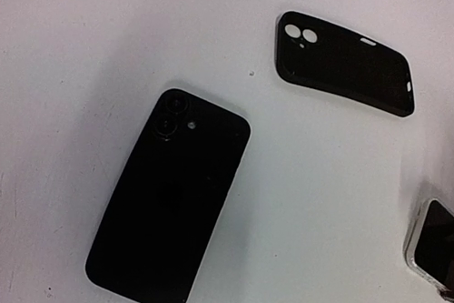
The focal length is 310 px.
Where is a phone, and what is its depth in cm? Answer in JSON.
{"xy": [169, 196], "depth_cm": 20.3}
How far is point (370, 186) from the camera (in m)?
0.257
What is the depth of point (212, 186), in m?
0.212
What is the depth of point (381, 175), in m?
0.263
